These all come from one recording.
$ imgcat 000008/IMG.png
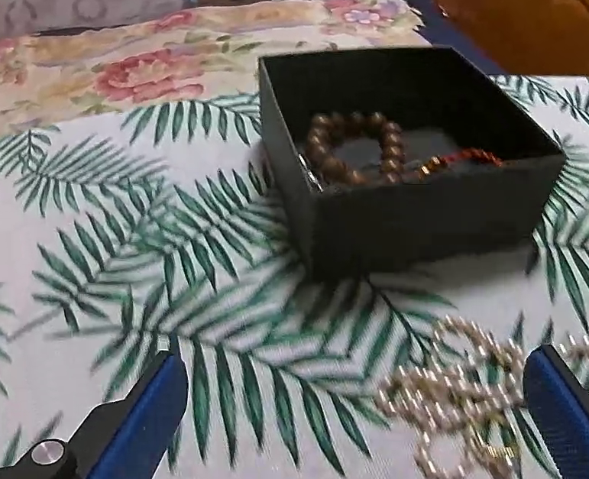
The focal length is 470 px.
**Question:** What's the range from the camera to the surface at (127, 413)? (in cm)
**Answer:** 9.0 centimeters

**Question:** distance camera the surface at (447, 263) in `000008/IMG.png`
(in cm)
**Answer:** 22.4 centimeters

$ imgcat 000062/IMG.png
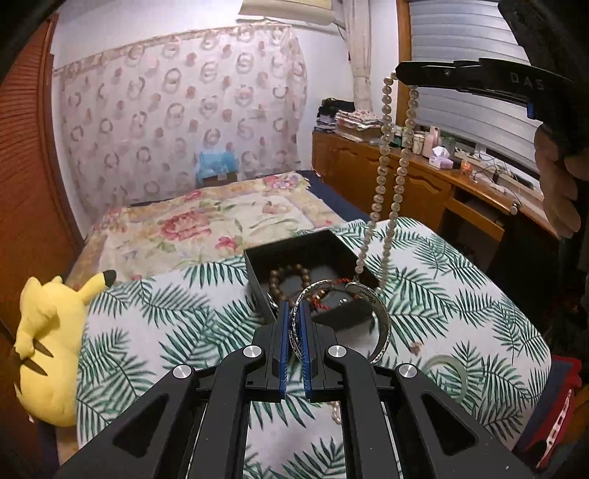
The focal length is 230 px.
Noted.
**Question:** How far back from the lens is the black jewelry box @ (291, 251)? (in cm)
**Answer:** 31.6 centimeters

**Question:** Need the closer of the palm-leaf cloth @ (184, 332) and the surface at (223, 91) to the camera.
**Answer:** The palm-leaf cloth @ (184, 332)

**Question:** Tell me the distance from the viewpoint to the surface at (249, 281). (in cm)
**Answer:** 31.4 centimeters

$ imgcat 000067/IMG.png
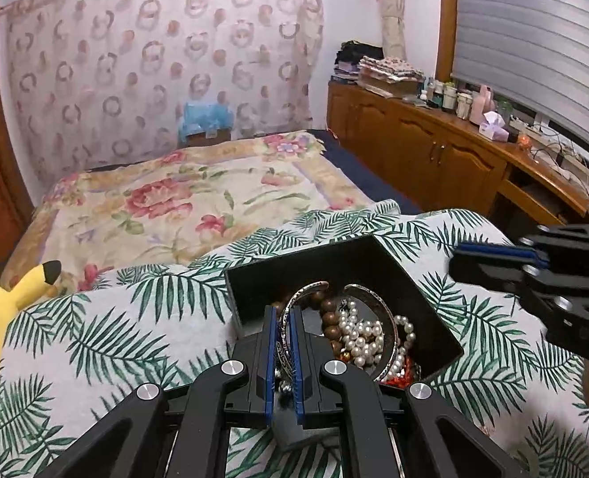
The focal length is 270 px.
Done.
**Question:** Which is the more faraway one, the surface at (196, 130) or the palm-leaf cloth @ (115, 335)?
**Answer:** The surface at (196, 130)

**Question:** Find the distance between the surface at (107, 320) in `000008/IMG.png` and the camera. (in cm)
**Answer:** 20.2 centimeters

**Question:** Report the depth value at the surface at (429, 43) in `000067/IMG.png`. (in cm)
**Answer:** 135.7 centimeters

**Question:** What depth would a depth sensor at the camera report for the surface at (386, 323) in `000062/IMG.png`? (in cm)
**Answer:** 13.0 centimeters

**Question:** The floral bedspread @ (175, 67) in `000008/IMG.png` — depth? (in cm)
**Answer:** 103.7 centimeters

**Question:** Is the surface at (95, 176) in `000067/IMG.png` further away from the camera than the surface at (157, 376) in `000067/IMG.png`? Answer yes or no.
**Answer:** Yes

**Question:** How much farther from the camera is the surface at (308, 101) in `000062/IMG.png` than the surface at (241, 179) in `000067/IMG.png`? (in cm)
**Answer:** 85.4 centimeters

